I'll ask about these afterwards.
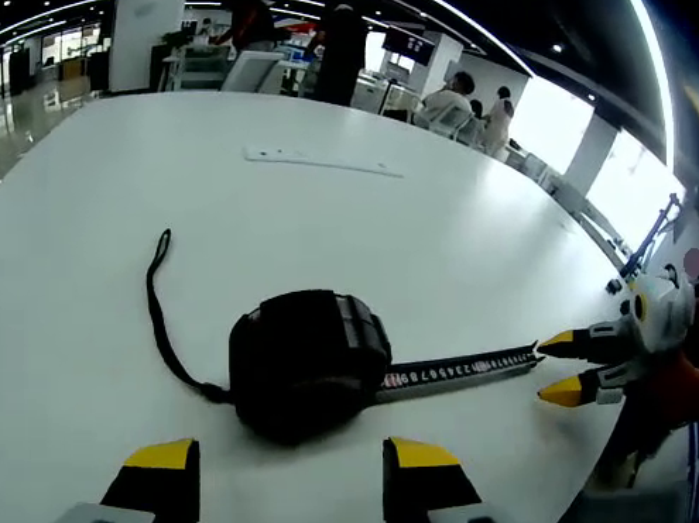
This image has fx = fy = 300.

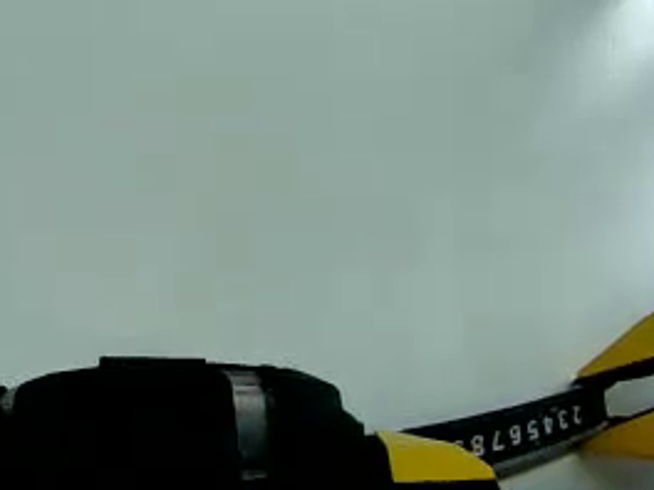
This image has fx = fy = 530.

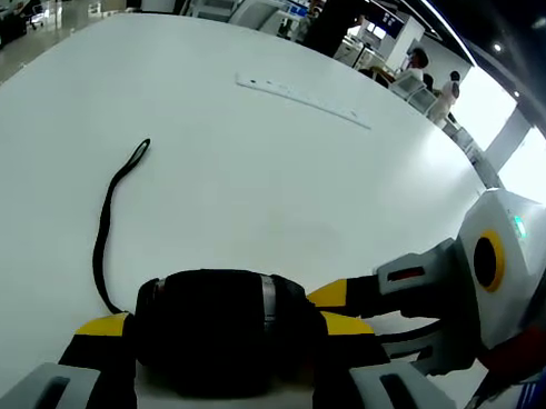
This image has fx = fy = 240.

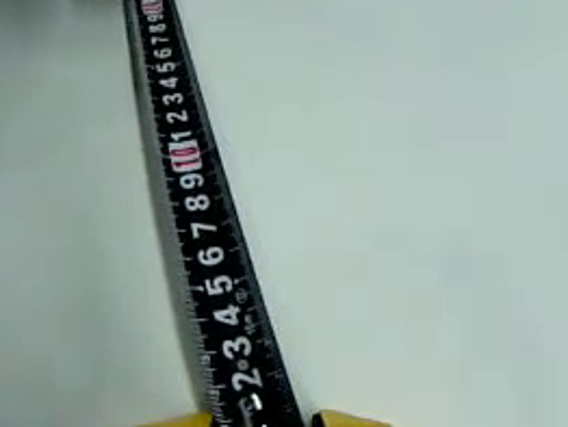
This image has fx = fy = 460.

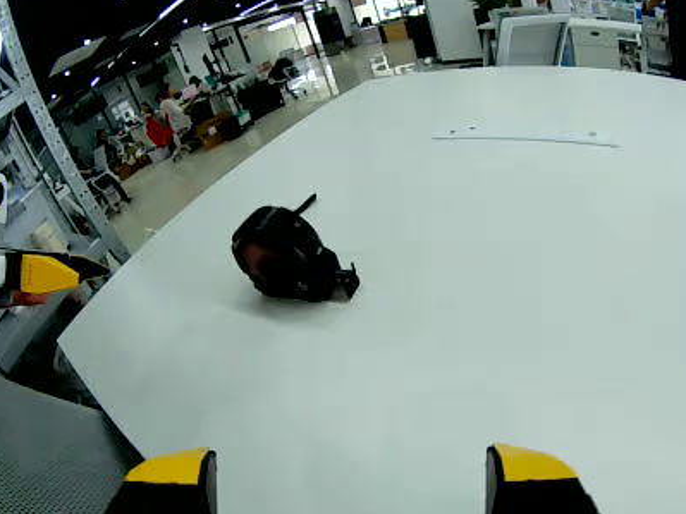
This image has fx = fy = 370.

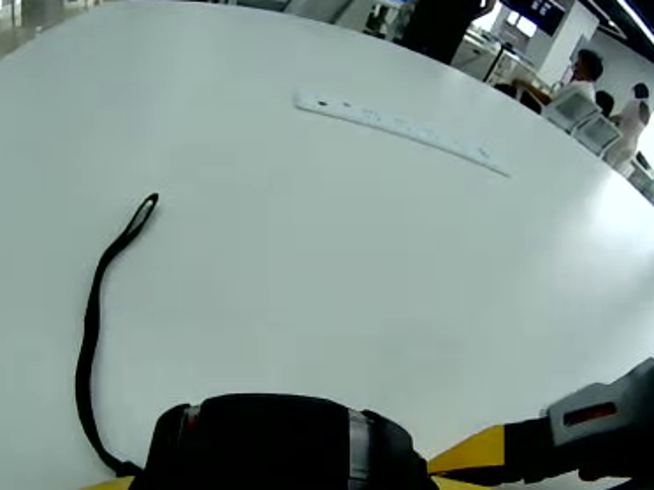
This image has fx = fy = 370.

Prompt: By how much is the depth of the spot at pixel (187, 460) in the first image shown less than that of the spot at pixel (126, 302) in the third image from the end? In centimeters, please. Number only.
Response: 6.9

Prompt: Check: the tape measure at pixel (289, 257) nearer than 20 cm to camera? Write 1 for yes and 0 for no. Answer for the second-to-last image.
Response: 0

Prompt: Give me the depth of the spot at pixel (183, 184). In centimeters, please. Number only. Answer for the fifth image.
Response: 350.8

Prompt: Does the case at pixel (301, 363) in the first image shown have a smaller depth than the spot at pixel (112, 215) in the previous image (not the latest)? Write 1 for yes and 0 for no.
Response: 1

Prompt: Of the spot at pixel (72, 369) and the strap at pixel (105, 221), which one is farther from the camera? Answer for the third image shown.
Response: strap at pixel (105, 221)

